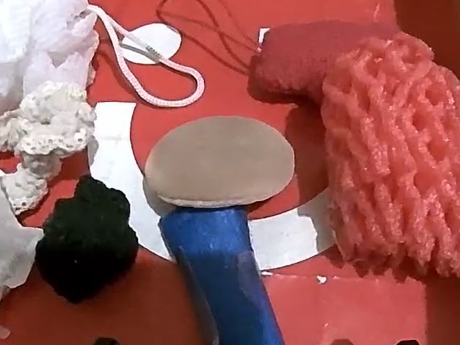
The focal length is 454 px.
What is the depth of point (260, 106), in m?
0.194
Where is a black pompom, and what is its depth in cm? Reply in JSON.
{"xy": [89, 239], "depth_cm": 14.1}
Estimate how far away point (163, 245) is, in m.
0.168
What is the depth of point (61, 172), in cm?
18.3
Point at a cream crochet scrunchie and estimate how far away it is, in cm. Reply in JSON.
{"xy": [38, 136], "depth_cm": 15.2}
